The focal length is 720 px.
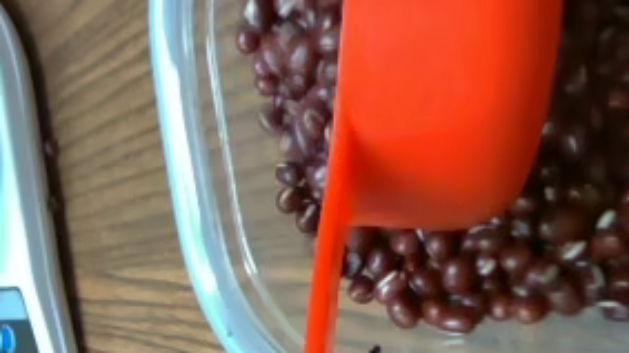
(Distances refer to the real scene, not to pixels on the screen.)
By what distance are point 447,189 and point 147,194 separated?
0.662 ft

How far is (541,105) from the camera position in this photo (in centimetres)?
9.9

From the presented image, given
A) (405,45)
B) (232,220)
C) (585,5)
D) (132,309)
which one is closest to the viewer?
(405,45)

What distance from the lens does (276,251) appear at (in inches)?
9.28

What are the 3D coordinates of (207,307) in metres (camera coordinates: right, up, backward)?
(-0.021, -0.026, -0.144)

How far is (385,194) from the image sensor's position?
0.100 meters

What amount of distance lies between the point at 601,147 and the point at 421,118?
56 mm

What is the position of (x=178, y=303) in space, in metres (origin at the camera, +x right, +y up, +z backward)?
(-0.051, -0.048, -0.277)

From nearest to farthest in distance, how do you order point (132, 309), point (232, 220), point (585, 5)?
point (585, 5) → point (232, 220) → point (132, 309)

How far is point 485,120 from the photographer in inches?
3.74

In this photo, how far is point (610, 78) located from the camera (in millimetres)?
131

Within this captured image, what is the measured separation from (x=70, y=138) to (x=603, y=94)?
0.809 feet

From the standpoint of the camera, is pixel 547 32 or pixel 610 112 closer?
pixel 547 32

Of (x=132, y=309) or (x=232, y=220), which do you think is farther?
(x=132, y=309)

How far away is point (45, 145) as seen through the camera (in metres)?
0.332

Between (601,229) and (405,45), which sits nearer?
(405,45)

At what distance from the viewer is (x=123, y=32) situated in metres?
0.286

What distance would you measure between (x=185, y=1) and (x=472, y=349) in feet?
0.378

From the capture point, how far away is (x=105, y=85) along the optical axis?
29.7cm

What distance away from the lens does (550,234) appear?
0.136 metres

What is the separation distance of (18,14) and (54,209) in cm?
9.4

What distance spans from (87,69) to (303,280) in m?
0.143

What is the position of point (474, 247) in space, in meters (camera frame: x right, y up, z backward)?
(0.032, -0.014, -0.144)
